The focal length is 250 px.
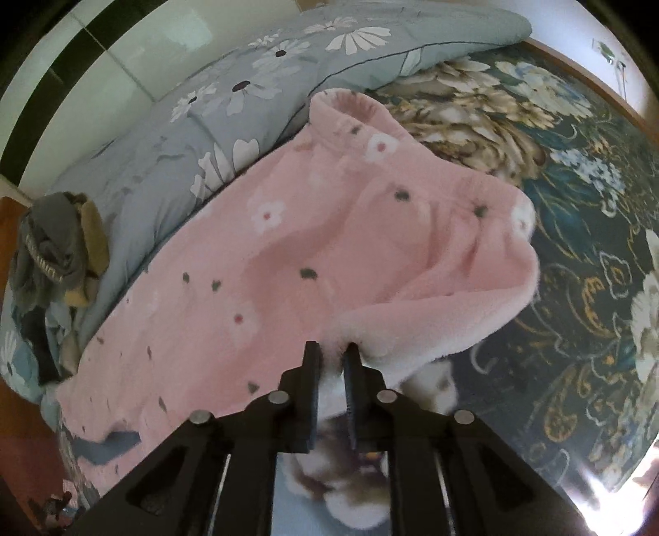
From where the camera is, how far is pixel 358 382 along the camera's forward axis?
8.6 cm

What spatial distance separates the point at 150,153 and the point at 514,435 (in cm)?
75.6

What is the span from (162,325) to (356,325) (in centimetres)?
27.5

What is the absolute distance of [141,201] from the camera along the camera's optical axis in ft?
1.120

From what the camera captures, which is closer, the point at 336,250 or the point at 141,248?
the point at 336,250

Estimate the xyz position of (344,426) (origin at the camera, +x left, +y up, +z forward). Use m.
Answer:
(-0.013, -0.110, 0.173)

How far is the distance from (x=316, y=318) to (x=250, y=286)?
0.259 feet

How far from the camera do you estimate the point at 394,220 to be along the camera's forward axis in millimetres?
194

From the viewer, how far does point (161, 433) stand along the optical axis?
0.213 meters

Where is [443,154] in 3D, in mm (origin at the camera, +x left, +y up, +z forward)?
(-121, 135, 220)

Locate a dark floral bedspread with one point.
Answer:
(577, 288)

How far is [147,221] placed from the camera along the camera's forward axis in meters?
0.326

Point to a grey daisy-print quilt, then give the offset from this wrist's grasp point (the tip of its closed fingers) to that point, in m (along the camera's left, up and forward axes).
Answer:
(247, 102), offset (0.121, 0.307, 0.165)

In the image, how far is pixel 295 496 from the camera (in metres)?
0.161

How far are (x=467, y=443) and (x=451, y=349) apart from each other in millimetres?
72

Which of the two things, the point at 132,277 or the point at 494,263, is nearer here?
the point at 494,263

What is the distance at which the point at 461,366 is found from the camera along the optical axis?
0.525 feet

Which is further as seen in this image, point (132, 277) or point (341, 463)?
point (132, 277)

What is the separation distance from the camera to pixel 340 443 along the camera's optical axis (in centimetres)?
16.9
